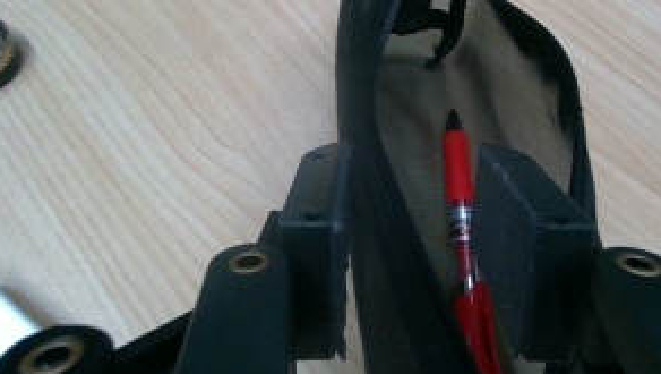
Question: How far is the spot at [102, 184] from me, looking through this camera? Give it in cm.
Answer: 22.2 centimetres

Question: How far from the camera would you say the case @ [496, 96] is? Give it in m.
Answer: 0.220 metres

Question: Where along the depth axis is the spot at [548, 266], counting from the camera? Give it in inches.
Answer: 3.0 inches

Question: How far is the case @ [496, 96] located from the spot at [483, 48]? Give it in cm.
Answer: 2.7 centimetres

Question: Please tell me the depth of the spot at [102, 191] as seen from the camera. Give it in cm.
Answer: 22.0 centimetres

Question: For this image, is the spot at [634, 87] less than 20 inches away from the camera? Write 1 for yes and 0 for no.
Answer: 1

